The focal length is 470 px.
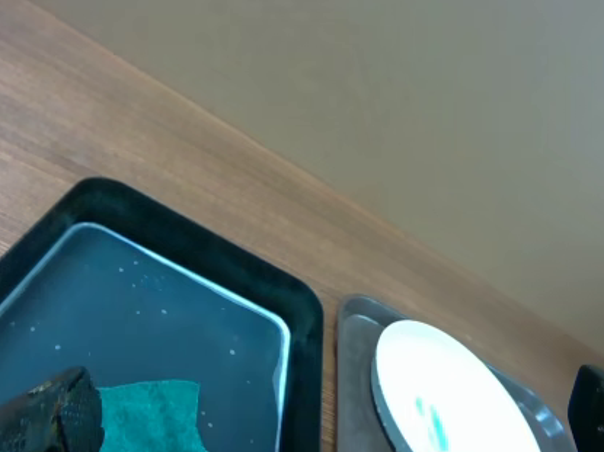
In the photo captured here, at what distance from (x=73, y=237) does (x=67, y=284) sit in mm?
34

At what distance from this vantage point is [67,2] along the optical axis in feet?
1.784

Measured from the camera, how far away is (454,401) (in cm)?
42.5

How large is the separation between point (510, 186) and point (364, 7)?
0.309 m

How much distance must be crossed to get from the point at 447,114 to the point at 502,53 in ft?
0.310

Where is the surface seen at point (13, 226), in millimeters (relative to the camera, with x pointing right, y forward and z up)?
(-178, 304, 0)

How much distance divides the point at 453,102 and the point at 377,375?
36.6cm

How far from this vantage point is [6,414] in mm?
76

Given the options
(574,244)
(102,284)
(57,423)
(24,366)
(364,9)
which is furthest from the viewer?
(574,244)

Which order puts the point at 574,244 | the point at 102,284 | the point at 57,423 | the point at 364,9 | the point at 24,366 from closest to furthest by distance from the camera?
the point at 57,423 → the point at 24,366 → the point at 102,284 → the point at 364,9 → the point at 574,244

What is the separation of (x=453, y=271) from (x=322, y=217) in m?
0.242

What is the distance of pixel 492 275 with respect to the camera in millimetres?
715

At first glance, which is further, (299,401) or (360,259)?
(360,259)

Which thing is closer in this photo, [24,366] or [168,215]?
[24,366]

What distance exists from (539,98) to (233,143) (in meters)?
0.383

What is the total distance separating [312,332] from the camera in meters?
0.332

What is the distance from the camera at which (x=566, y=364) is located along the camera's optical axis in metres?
0.665

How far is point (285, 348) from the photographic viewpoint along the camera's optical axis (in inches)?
13.35

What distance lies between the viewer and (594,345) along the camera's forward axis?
2.567 ft

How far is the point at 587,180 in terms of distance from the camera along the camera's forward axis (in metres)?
0.623

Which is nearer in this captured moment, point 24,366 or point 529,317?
point 24,366

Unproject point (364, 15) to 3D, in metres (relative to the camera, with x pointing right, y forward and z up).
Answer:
(0.072, 0.532, 0.240)

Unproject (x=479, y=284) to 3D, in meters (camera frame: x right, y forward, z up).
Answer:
(0.270, 0.699, -0.088)
